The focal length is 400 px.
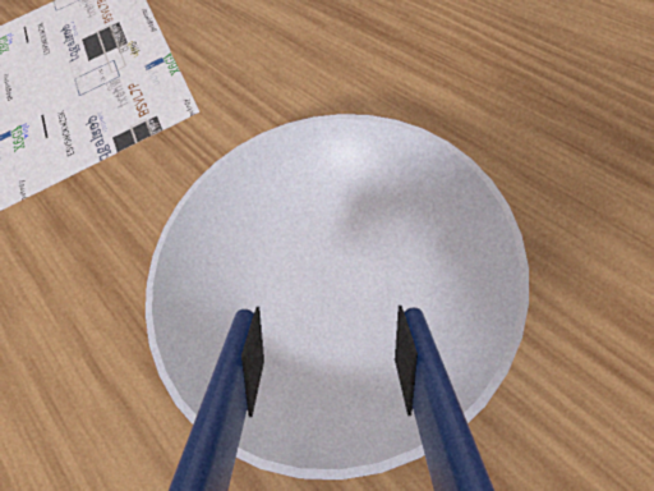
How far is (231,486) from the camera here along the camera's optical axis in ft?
0.56

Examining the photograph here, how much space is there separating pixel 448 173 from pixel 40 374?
0.23m

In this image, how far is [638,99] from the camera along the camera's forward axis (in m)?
0.22

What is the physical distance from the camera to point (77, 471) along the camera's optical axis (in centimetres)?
18.4

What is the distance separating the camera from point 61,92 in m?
0.30

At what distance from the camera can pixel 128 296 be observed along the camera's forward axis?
0.22m

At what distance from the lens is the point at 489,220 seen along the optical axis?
17.4cm

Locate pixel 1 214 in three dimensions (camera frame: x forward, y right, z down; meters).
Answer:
(0.260, -0.210, -0.020)

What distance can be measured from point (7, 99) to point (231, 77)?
0.18 m

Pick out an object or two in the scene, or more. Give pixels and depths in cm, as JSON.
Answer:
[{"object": "bowl", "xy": [337, 287], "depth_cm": 19.7}]

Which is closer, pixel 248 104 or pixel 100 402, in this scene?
pixel 100 402

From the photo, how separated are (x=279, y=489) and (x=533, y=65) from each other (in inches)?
10.40

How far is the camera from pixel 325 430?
15.8 cm

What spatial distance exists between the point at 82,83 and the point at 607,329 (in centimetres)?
36.7

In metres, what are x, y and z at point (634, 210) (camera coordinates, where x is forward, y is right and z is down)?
(0.194, 0.148, -0.017)

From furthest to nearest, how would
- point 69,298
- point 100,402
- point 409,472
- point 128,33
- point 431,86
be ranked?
point 128,33, point 431,86, point 69,298, point 100,402, point 409,472

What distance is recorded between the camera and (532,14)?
0.851ft

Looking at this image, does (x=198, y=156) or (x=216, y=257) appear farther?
(x=198, y=156)
